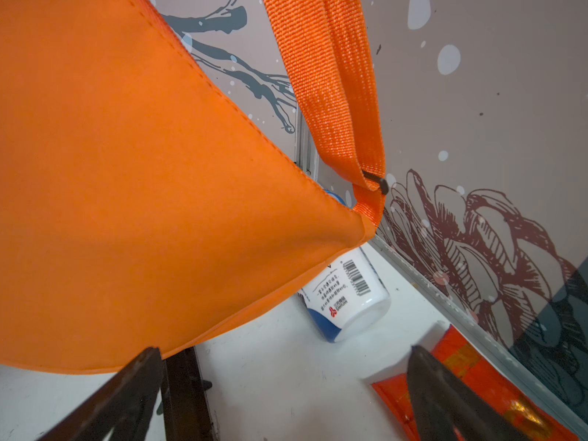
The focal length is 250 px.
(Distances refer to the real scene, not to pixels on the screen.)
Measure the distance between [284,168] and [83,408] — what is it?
4.02 inches

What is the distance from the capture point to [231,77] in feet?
1.40

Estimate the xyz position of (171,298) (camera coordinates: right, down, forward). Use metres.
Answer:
(-0.067, 0.039, 0.131)

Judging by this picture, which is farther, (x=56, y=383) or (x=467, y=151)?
(x=467, y=151)

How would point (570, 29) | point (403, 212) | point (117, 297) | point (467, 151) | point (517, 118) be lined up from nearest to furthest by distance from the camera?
point (117, 297), point (570, 29), point (517, 118), point (467, 151), point (403, 212)

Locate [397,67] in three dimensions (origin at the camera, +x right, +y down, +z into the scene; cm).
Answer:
(11.9, -16.5, 28.9)

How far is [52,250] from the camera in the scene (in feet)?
0.32

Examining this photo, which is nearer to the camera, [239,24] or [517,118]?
[517,118]

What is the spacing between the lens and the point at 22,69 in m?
0.07

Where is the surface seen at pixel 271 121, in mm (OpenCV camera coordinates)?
(-45, -187, 495)

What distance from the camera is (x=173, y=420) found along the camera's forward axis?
0.15 meters

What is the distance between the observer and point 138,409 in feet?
0.26

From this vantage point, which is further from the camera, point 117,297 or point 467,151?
point 467,151

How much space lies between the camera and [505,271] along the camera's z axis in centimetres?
24.8

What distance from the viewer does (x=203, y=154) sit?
103 millimetres

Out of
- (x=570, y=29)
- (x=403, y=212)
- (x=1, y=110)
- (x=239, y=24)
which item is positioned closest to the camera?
(x=1, y=110)

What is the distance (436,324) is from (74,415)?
0.26 metres

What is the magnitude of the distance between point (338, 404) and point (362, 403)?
0.02 m

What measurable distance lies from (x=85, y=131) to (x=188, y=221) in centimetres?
4.8

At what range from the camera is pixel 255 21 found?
40.0 cm

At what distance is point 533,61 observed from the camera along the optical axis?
0.18m

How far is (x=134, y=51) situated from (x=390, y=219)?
0.35m

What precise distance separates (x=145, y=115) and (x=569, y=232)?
288 mm
